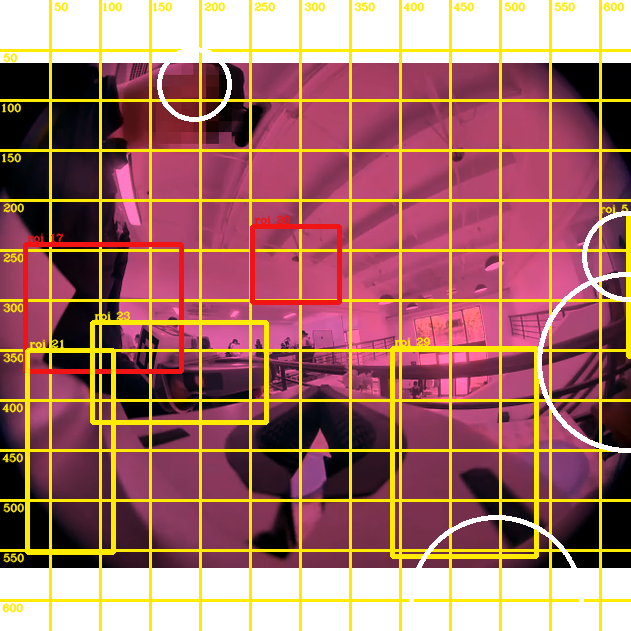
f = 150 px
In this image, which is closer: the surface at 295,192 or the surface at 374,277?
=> the surface at 295,192
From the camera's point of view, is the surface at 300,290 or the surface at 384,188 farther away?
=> the surface at 300,290
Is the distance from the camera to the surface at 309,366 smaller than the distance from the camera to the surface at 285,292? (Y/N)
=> Y
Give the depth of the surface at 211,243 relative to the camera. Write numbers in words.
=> two hundred seventy-three centimetres
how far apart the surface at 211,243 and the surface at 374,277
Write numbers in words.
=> five hundred seventy-five centimetres
